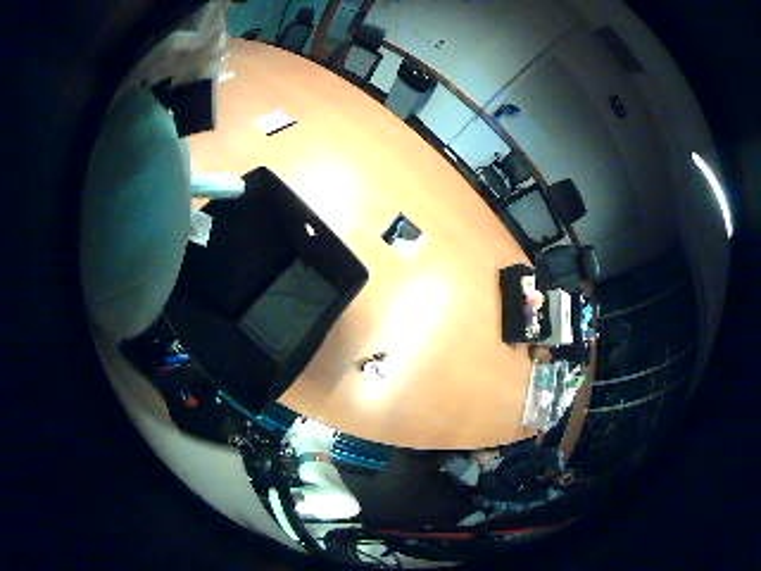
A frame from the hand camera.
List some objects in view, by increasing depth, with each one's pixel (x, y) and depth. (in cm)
1. trash bin: [412, 86]; 189.6 cm
2. black office chair: [491, 174]; 206.6 cm
3. black office chair: [517, 172]; 207.5 cm

